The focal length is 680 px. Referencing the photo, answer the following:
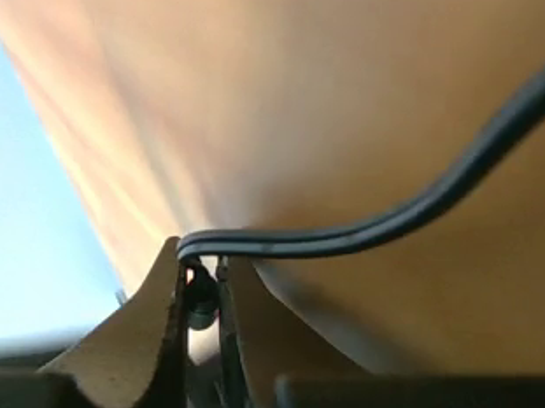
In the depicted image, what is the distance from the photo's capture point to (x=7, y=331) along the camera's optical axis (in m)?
0.556

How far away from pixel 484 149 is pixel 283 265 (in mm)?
69

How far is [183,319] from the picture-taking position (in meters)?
0.101

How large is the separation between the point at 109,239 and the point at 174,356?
0.352 metres

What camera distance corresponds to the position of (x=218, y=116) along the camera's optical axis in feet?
0.375

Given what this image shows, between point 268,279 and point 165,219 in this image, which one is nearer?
point 268,279

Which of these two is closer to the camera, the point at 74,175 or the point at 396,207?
the point at 396,207

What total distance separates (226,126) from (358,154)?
0.039 meters

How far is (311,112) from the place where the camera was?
3.27 inches

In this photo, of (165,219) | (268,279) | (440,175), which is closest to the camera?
(440,175)

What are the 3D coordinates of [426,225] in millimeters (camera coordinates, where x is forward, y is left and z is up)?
(77, -17, -2)

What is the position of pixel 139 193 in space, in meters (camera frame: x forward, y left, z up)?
(0.226, 0.045, 0.004)

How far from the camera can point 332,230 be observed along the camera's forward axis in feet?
0.325

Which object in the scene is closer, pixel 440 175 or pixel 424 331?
pixel 440 175

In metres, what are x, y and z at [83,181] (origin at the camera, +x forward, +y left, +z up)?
(0.379, 0.108, 0.013)

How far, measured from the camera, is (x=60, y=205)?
52.9 centimetres

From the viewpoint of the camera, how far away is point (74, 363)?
0.081 meters

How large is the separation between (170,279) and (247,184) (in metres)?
0.021

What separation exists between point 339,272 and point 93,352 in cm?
4.0

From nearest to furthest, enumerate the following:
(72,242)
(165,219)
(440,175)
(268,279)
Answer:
1. (440,175)
2. (268,279)
3. (165,219)
4. (72,242)

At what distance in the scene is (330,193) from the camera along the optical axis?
92 mm

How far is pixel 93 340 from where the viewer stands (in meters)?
0.090

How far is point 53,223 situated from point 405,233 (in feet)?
1.610
